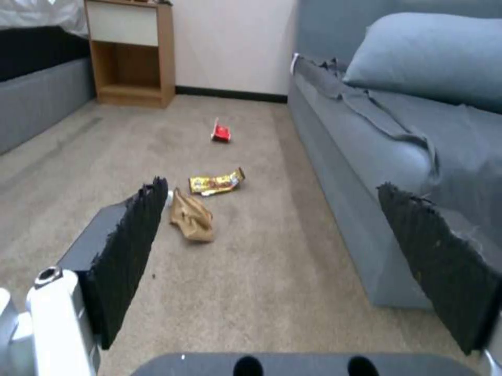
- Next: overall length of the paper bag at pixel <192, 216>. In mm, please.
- approximately 165mm
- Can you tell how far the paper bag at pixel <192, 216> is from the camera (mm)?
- approximately 708mm
